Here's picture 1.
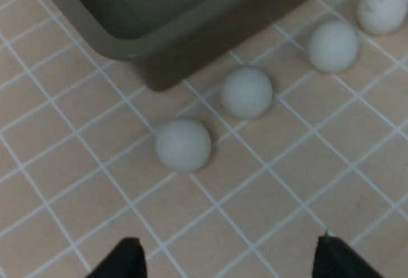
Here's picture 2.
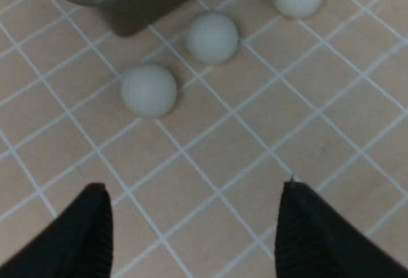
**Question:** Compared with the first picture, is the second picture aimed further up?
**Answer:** no

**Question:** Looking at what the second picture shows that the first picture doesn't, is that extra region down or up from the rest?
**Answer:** down

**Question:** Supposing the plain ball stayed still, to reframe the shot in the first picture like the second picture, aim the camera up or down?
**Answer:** down

